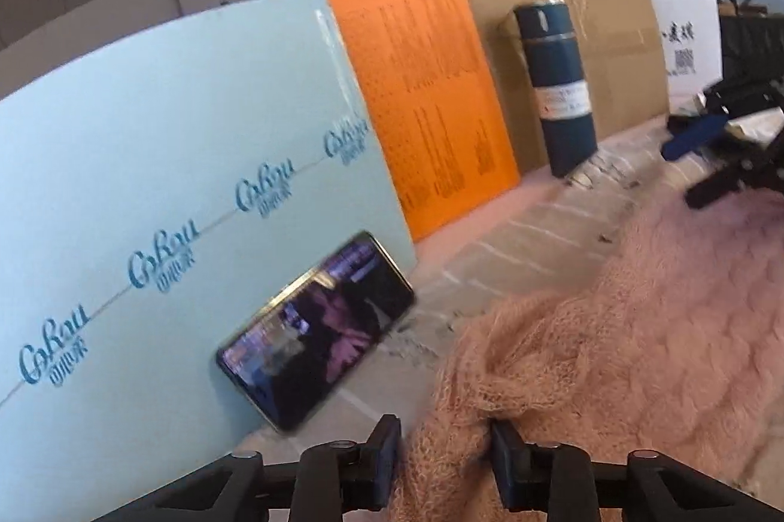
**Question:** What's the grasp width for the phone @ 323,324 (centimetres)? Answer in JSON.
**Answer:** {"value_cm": 7.5}

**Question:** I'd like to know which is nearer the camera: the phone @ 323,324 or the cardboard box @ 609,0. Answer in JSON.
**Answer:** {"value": "phone"}

